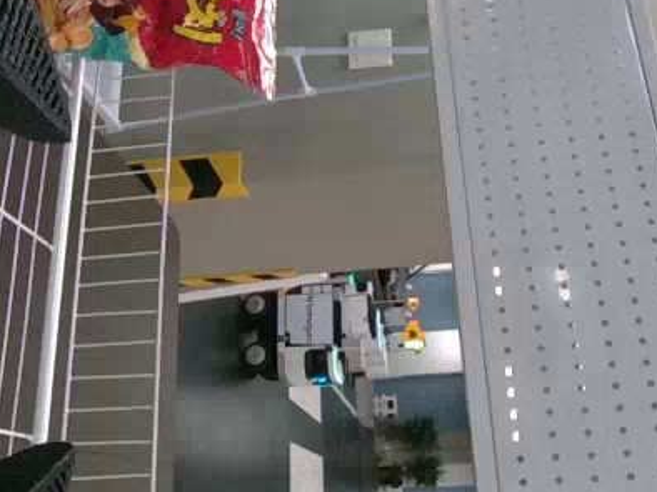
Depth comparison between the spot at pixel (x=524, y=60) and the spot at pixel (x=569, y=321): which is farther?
The spot at pixel (x=524, y=60)
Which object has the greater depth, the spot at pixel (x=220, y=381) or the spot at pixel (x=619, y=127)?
The spot at pixel (x=220, y=381)
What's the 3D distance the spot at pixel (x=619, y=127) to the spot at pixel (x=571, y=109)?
4.2 cm
